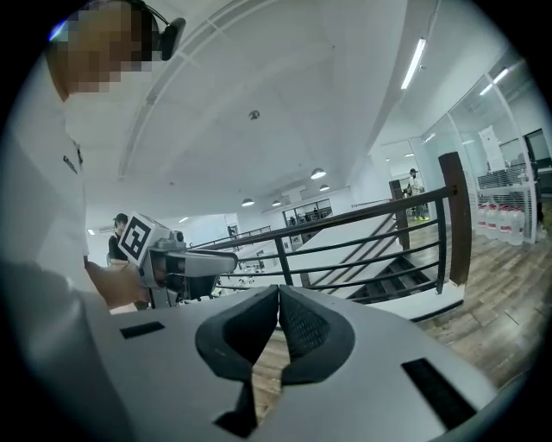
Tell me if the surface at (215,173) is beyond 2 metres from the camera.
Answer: yep
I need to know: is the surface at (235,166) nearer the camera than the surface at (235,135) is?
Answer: nope
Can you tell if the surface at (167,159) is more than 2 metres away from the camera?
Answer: yep
